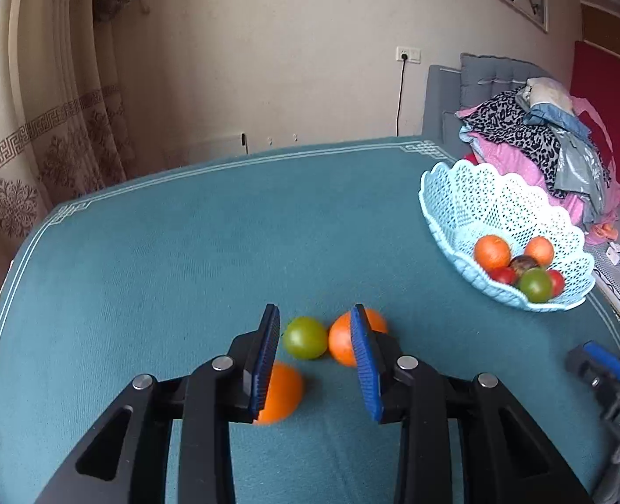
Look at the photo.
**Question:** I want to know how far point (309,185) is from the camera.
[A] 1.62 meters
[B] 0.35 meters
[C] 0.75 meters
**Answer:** [B]

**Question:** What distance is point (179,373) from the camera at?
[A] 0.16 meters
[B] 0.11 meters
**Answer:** [A]

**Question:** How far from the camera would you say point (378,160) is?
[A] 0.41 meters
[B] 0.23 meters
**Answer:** [A]

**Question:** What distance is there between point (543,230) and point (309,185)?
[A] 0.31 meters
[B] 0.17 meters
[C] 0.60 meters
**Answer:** [A]

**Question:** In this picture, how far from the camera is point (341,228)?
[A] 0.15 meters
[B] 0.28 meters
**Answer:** [B]

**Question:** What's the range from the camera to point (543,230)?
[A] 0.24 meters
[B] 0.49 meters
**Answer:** [A]

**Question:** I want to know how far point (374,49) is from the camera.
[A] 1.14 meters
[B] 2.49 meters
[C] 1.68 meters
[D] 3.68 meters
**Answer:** [A]

